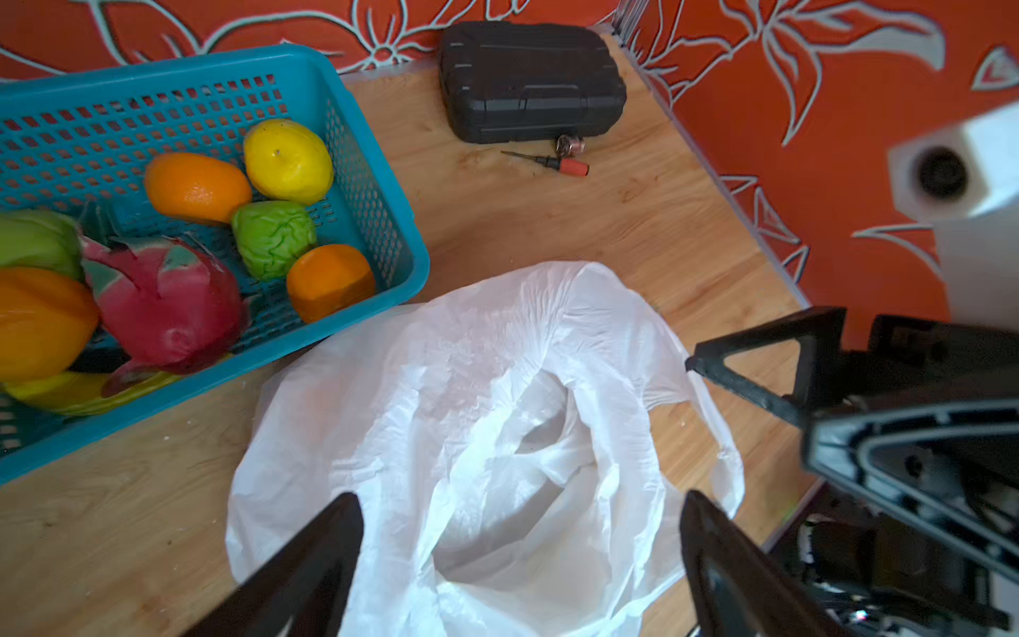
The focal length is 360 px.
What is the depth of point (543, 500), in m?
0.363
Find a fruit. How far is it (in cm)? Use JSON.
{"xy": [286, 160], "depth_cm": 34.0}
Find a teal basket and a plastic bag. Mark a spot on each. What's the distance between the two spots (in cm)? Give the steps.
Teal basket: at (165, 66), depth ≈ 30.0 cm
Plastic bag: at (497, 385), depth ≈ 21.8 cm
Difference across the image ≈ 36.8 cm
Depth difference = 30.0 - 21.8 = 8.2 cm
Total distance = sqrt(difference across the image^2 + depth difference^2) = sqrt(36.8^2 + 8.2^2) = 37.7 cm
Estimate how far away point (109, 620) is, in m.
0.263
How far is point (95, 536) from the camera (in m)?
0.275
